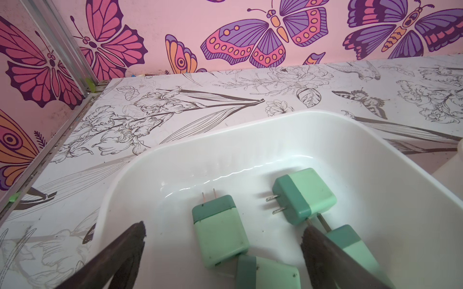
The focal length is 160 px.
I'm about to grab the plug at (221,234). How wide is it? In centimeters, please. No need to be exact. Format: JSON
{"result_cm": 4}
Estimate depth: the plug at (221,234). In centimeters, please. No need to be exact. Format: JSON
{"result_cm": 14}
